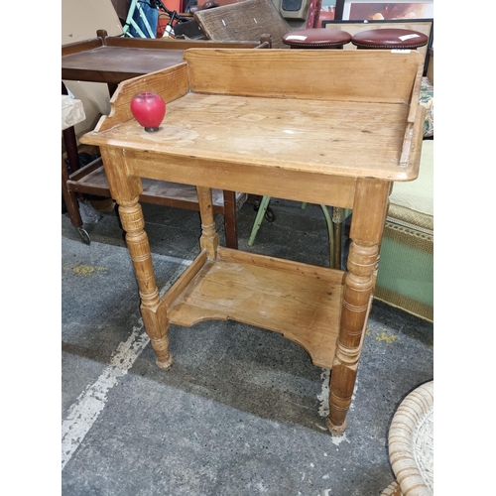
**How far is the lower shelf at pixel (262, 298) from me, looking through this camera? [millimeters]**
1882

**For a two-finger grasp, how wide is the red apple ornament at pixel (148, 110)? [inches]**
3.1

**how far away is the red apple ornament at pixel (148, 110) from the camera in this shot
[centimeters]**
141.9

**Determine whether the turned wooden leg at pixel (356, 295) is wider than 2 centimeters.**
Yes.

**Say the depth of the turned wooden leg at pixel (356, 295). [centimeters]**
140.7

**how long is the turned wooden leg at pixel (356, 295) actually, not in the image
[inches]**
22.9

